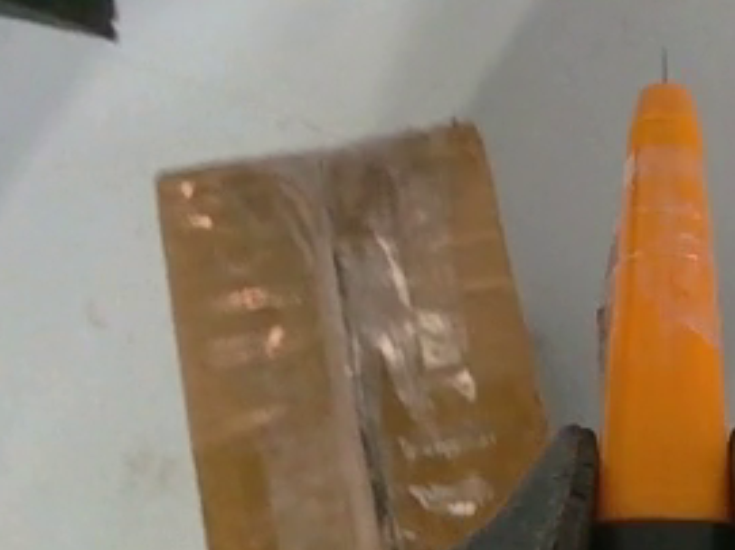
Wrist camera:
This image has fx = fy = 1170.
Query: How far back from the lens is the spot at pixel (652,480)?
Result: approx. 123 millimeters
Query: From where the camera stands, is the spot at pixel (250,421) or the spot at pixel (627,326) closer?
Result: the spot at pixel (627,326)
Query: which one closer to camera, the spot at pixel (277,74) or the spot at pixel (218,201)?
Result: the spot at pixel (218,201)
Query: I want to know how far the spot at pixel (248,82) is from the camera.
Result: approx. 503 millimeters
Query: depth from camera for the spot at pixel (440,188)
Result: approx. 284 millimeters
